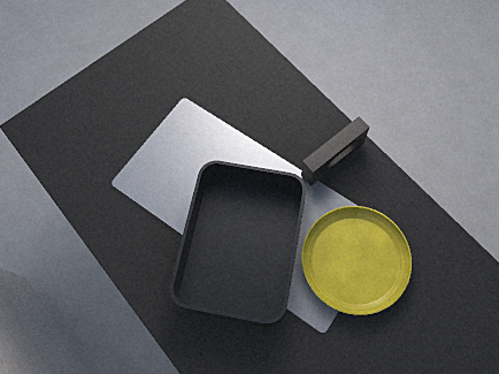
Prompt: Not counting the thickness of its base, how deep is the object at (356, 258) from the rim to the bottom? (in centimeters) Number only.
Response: 1.7

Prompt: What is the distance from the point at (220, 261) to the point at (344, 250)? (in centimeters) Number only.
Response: 22.7

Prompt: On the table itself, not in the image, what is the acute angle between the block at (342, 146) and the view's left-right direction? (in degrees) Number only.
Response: 39

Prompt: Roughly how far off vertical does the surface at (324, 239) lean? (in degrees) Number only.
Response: 89

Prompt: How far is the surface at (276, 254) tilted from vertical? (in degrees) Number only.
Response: 90

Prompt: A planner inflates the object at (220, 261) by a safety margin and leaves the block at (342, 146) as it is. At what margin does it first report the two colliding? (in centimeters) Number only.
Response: 2.1

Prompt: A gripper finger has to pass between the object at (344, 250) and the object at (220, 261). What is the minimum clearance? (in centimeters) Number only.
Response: 1.0

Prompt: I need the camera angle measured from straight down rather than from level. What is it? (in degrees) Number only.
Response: 20

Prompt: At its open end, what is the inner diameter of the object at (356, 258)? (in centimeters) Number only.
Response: 19.0

